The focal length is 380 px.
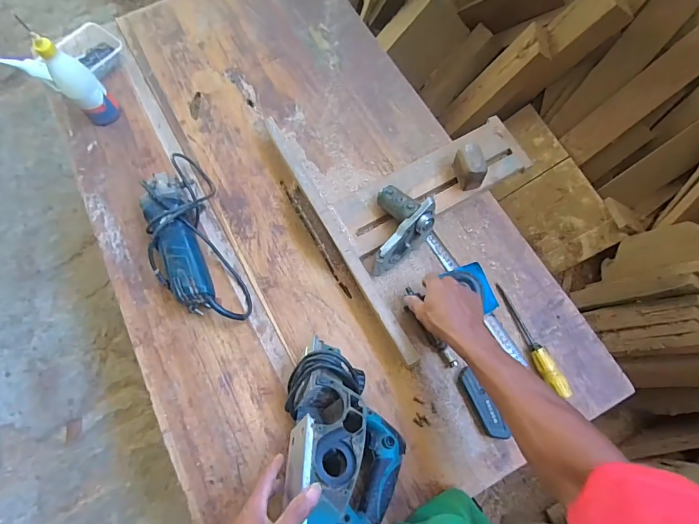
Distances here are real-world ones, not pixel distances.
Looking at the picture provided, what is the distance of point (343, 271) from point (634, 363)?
0.872 m

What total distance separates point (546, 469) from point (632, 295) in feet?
2.801

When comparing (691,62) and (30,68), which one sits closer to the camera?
(30,68)

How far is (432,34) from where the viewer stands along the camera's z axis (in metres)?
1.395

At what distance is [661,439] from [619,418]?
0.356 feet

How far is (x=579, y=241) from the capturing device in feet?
3.851

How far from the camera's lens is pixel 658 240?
1080mm

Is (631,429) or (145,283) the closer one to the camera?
(145,283)

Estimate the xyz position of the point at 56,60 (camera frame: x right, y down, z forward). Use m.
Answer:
(-0.514, -0.355, 0.706)

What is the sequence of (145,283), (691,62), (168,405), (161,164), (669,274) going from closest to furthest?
(168,405), (145,283), (161,164), (669,274), (691,62)

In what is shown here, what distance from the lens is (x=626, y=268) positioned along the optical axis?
1.075 m

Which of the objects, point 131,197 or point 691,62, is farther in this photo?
point 691,62

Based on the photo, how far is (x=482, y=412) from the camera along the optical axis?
579 millimetres

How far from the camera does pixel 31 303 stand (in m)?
1.469

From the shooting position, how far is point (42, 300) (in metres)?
1.493

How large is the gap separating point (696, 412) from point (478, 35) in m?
1.351

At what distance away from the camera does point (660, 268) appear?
0.946m

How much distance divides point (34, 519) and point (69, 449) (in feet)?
0.655

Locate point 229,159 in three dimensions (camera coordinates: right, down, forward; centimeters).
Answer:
(-23.9, -20.6, 79.0)

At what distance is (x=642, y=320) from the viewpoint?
0.941m

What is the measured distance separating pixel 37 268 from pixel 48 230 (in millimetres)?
167

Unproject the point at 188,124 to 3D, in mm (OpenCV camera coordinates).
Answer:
(-334, -286, 820)

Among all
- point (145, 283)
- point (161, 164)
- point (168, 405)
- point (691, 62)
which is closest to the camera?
point (168, 405)
